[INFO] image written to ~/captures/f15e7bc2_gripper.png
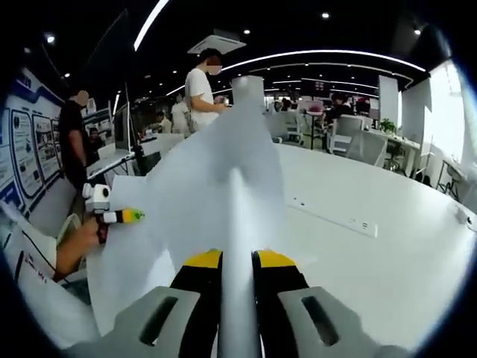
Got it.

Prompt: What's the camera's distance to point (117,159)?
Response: 56.5 centimetres

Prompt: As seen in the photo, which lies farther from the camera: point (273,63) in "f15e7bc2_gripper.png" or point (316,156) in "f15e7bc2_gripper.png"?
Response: point (273,63) in "f15e7bc2_gripper.png"

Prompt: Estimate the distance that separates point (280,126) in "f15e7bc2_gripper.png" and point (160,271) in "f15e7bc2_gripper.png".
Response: 351.5 centimetres

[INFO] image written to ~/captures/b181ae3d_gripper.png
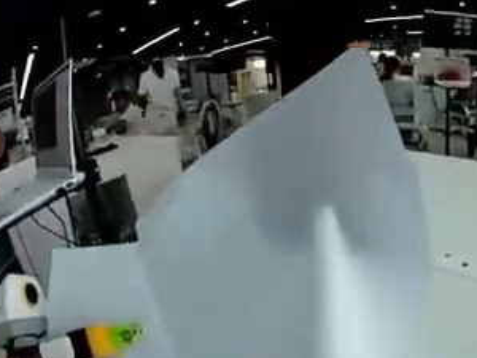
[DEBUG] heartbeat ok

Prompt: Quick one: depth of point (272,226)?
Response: 14.7 centimetres

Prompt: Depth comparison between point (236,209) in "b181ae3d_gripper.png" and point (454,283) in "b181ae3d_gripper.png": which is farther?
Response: point (454,283) in "b181ae3d_gripper.png"

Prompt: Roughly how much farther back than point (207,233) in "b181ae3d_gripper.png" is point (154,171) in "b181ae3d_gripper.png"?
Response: 192.7 centimetres

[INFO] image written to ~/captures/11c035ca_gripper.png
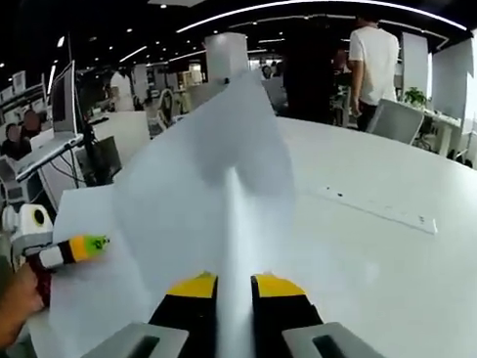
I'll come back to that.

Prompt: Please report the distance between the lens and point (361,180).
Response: 44.5 centimetres

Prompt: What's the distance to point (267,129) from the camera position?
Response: 14.9 centimetres

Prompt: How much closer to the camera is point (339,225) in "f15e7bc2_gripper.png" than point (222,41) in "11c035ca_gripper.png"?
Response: 528.5 centimetres

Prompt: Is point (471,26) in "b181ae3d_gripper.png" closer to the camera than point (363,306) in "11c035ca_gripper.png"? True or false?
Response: false

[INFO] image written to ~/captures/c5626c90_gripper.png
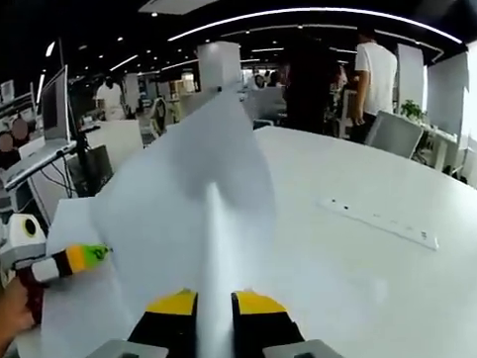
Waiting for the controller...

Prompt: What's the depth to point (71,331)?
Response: 14.6 centimetres

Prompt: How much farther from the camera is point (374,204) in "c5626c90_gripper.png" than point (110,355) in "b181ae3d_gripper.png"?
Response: 18.7 centimetres

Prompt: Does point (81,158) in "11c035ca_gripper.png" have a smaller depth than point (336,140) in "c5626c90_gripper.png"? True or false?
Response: false

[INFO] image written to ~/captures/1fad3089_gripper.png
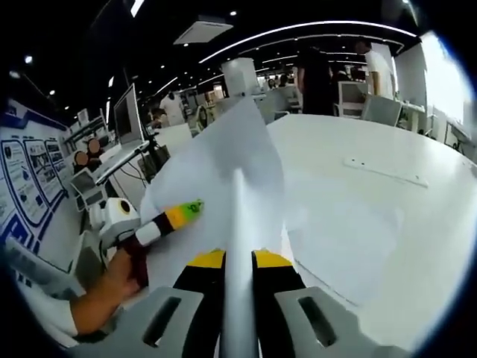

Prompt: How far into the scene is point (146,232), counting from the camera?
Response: 16.7 centimetres

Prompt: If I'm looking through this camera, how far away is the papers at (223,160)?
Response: 16.8 centimetres

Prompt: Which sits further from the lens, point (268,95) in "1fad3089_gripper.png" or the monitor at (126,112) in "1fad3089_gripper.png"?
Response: point (268,95) in "1fad3089_gripper.png"

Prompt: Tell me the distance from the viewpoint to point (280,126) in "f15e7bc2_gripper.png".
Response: 325.1 centimetres

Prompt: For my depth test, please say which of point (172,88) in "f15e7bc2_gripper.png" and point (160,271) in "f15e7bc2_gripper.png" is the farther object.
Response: point (172,88) in "f15e7bc2_gripper.png"

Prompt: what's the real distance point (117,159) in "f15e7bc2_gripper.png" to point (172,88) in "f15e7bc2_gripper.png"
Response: 617.8 centimetres

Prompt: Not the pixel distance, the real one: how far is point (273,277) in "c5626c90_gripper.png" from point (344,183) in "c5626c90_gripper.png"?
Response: 35.3 centimetres

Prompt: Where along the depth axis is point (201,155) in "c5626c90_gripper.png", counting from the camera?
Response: 16.1 centimetres

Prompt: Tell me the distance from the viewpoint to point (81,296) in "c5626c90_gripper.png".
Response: 20.0 centimetres

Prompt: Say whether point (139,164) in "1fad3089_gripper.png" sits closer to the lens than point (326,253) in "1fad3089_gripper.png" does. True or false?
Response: false

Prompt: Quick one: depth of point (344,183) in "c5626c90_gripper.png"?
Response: 49.3 centimetres

